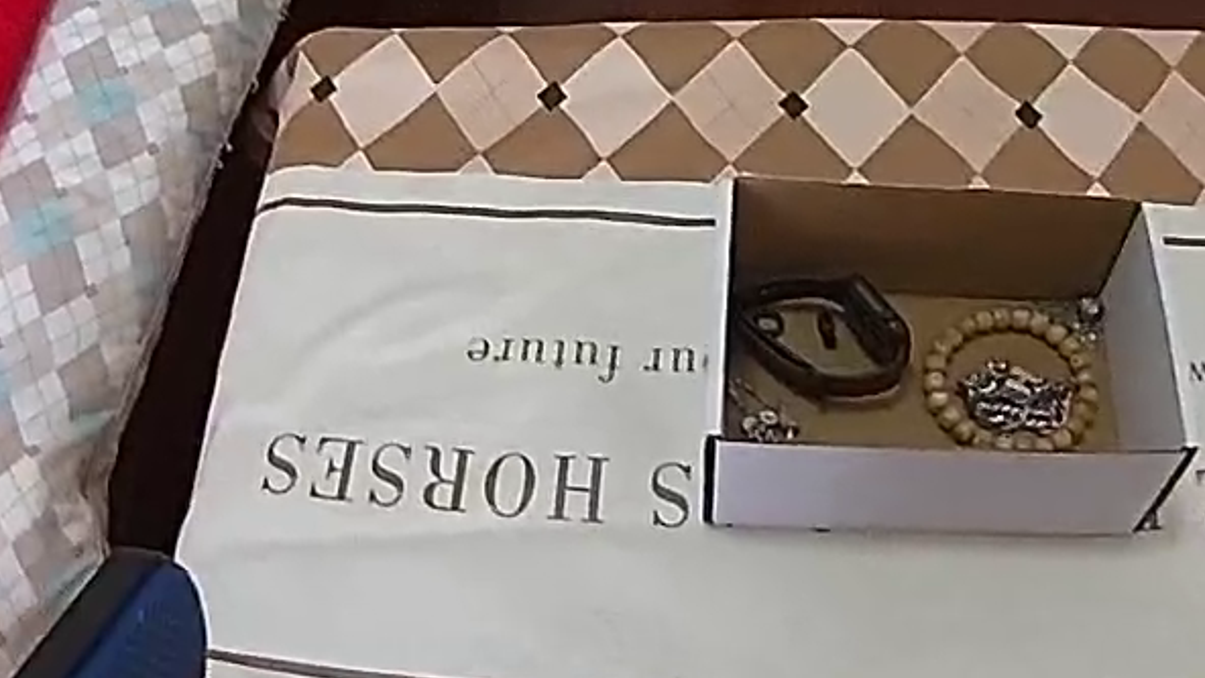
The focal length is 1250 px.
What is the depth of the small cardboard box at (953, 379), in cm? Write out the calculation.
Real span ~ 14.1 cm
Edges: (945, 533), (963, 189)
Apparent span = sqrt((963 - 945)**2 + (533 - 189)**2) = 344 px
Distance from the camera = focal length * real span / apparent span = 1250 * 14.1 / 344 = 51.2 cm
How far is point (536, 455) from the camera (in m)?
0.496
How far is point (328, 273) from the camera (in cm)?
55.1
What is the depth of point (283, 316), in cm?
53.4
